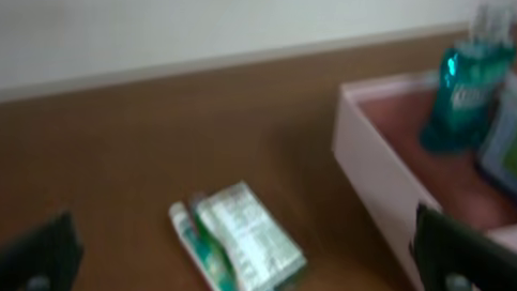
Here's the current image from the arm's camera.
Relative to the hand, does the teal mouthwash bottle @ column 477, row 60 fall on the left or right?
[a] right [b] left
a
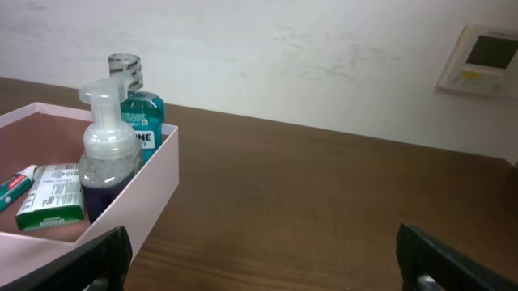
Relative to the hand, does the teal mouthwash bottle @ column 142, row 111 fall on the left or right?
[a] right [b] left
b
